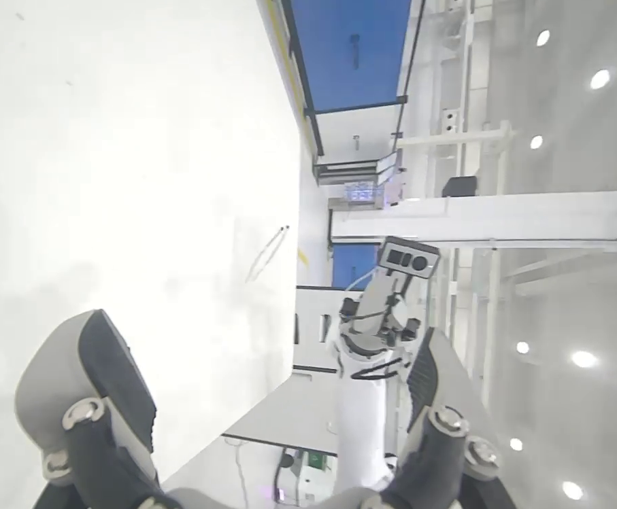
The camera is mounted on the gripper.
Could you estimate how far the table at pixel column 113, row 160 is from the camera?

0.19 m.

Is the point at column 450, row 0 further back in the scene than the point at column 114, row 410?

Yes.

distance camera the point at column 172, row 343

0.26 m.

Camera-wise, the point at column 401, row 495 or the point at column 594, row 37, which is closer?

The point at column 401, row 495.

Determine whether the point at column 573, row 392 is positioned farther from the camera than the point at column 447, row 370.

Yes.

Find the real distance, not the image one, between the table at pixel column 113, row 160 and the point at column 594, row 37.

4.97 m.

